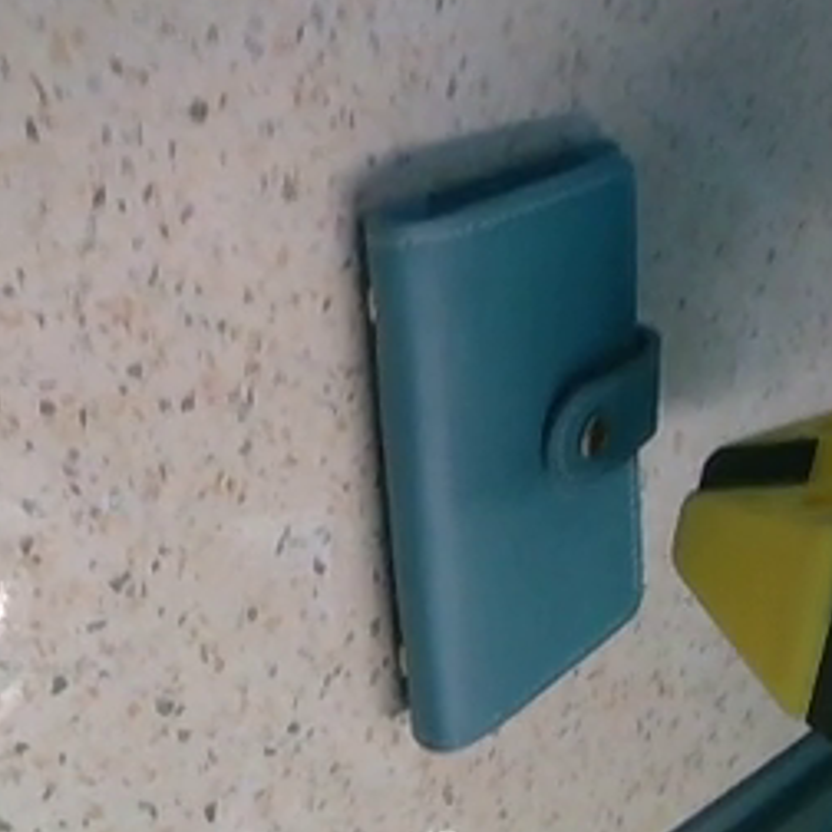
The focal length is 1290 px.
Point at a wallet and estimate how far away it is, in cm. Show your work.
Location: (513, 358)
Endpoints: (497, 150), (543, 687)
Size in the image = sqrt((543 - 497)^2 + (687 - 150)^2) = 539 px
True size ≈ 10.8 cm
Depth = focal length * true size / size in the image = 1290 * 10.8 / 539 = 25.8 cm
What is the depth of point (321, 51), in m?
0.220
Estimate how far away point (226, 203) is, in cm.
20.9
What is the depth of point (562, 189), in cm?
24.3
